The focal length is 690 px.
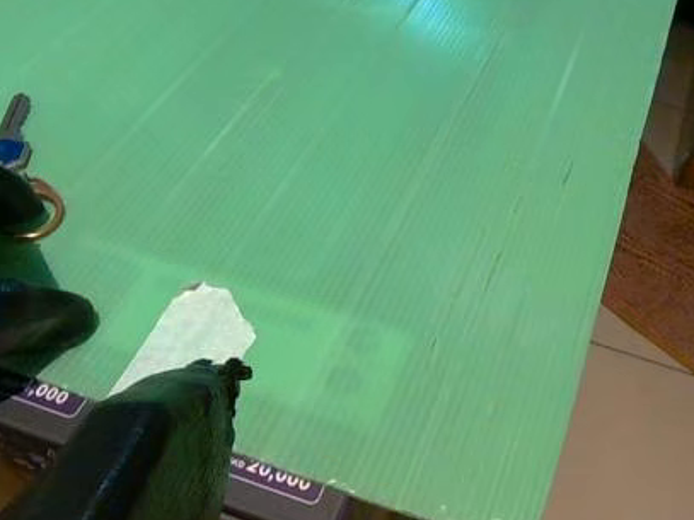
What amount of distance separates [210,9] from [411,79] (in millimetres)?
120

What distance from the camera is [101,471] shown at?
67 mm

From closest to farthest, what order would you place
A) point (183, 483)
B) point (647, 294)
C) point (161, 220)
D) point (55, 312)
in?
point (183, 483) < point (55, 312) < point (161, 220) < point (647, 294)

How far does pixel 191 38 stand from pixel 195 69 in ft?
0.091

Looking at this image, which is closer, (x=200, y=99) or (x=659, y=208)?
(x=200, y=99)

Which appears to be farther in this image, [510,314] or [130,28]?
[130,28]

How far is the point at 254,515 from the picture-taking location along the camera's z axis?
194 millimetres

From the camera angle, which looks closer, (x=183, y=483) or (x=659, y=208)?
(x=183, y=483)

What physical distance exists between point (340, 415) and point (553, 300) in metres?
0.086

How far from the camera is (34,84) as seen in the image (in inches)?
13.18

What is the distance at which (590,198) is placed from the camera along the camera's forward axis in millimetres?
274

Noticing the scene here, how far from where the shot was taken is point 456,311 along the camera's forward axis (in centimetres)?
24.0

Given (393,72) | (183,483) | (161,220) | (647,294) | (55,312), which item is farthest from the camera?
(647,294)

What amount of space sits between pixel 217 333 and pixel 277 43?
184mm

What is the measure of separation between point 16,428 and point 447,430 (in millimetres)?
132

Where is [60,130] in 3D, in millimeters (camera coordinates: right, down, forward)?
(-120, -54, 312)

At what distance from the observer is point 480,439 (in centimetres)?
20.7

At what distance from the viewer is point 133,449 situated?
0.231 feet

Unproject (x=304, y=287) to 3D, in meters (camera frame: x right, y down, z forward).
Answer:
(-0.015, 0.010, 0.251)

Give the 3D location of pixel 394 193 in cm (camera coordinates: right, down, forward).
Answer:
(2.0, -2.6, 28.2)

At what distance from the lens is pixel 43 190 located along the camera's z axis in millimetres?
275

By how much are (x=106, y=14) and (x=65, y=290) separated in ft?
0.652

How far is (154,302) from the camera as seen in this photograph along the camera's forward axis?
248 millimetres
